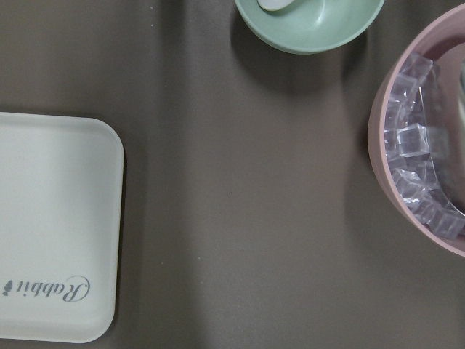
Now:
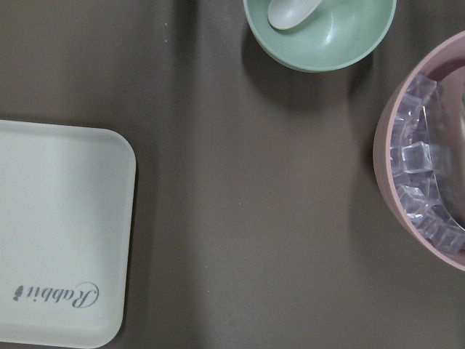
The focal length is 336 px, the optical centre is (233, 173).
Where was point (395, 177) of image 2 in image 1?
[390, 161]
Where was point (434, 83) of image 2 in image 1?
[430, 62]
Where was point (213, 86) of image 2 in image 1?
[201, 71]
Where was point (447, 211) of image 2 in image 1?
[445, 195]
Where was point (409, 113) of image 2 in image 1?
[404, 94]
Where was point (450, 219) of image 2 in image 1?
[448, 203]
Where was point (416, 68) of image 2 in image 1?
[410, 46]
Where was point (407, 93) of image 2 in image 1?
[402, 73]
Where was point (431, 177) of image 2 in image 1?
[428, 160]
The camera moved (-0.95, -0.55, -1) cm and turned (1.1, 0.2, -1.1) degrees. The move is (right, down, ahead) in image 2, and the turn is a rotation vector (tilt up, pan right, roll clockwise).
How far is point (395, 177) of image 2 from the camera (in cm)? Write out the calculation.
Match in image 1: (390, 161)
Lens distortion: small
Corrected for the turn = (390, 161) rotated by (-1.1, -0.2, 1.1) degrees = (389, 170)
Shift in y = 170 - 177 = -7 px, too small to triangulate
Depth ≈ 29.6 cm
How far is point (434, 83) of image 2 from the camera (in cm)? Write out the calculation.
Match in image 1: (430, 62)
Lens distortion: small
Corrected for the turn = (430, 62) rotated by (-1.1, -0.2, 1.1) degrees = (429, 73)
Shift in y = 73 - 83 = -10 px
Pixels from centre = 73 - 173 = -100 px
Depth = (focal length * move down - pixels from centre * move ahead) / shift = (336 * (-0.55) - (-100) * (-1)) / (-10) = (-184.8 - 100) / (-10) = -284.8 / (-10) = 28.5 cm
